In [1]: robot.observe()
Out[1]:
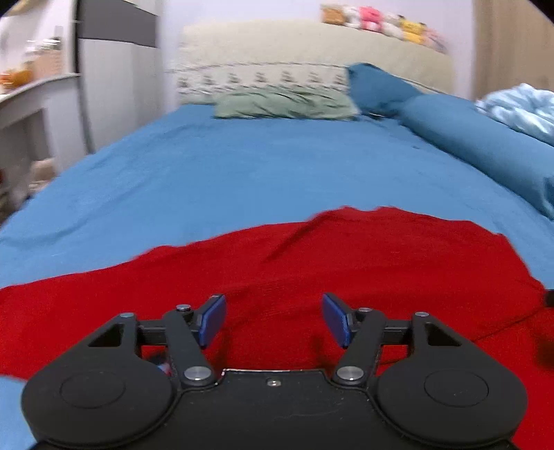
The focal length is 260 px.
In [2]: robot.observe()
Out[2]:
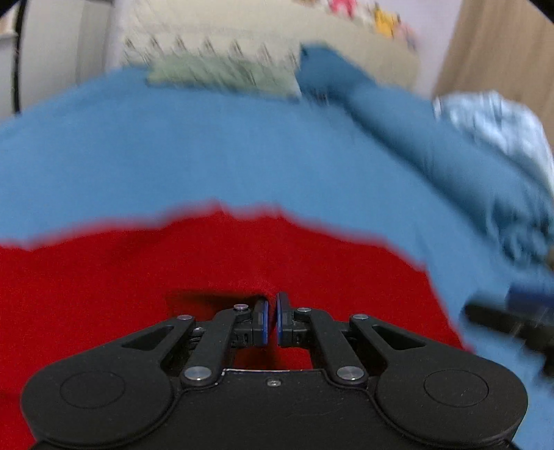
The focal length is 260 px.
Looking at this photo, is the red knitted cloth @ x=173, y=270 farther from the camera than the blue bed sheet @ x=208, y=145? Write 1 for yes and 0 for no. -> 0
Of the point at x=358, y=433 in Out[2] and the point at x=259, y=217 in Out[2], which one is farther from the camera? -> The point at x=259, y=217 in Out[2]
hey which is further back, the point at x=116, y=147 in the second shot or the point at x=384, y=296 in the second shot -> The point at x=116, y=147 in the second shot
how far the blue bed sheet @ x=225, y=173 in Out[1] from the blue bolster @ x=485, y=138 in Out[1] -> ~70.4 cm
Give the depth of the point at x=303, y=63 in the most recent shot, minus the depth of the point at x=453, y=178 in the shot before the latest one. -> 61.2 cm
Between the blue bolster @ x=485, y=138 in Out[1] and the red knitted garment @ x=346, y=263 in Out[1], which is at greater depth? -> The blue bolster
